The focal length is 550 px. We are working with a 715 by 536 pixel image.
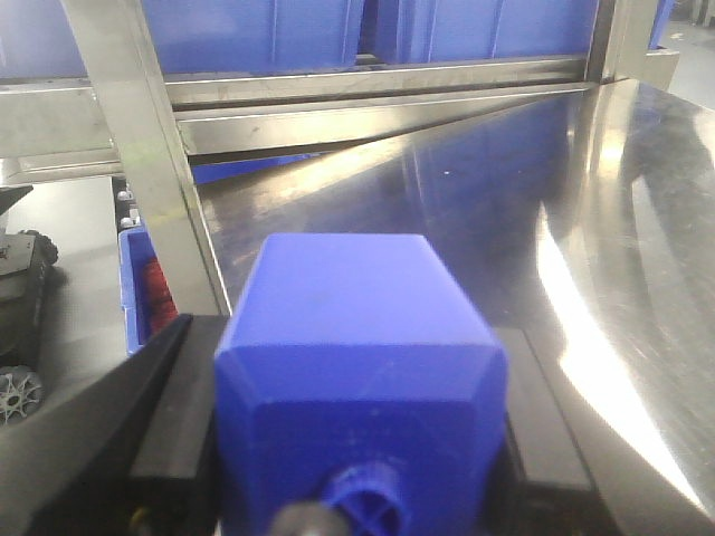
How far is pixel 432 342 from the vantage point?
0.08m

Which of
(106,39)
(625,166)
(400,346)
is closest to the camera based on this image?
(400,346)

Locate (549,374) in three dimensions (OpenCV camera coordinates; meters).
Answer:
(0.036, 0.023, 0.097)

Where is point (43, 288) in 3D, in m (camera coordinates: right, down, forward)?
(-0.774, 0.115, 1.458)

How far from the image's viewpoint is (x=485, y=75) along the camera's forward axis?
28.67 inches

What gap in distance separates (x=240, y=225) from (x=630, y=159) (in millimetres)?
404

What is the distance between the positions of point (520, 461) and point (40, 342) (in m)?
1.49

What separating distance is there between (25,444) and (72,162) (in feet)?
1.91

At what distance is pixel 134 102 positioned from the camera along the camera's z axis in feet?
1.74

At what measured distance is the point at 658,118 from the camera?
2.143 feet

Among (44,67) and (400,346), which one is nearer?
(400,346)

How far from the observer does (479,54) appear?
739 millimetres

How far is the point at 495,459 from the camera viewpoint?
84 millimetres

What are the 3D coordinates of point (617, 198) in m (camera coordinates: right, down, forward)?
(0.256, -0.043, 0.522)

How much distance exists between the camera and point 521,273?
0.44 m

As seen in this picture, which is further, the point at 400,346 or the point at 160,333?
the point at 160,333

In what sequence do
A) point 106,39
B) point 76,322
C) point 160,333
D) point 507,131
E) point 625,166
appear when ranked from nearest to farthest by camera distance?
point 160,333, point 106,39, point 625,166, point 507,131, point 76,322

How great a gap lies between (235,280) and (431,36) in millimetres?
430

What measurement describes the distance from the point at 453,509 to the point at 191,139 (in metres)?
0.55

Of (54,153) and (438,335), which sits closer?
(438,335)

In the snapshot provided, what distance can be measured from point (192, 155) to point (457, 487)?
55.9cm

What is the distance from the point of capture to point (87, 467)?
0.07m

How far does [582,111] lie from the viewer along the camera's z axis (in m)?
0.69
